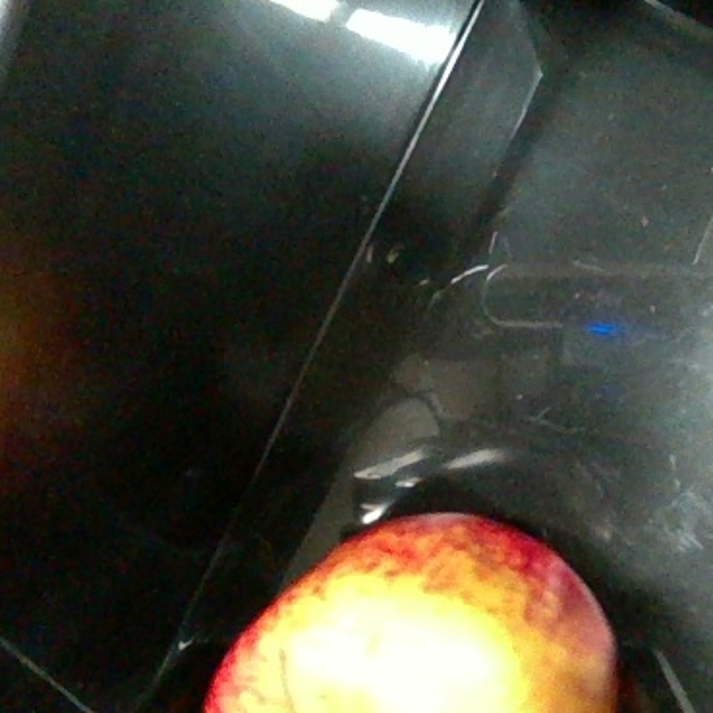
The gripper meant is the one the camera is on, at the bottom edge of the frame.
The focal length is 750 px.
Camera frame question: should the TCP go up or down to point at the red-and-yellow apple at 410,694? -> Up
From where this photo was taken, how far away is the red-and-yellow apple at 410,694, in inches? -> Approx. 4.4 in
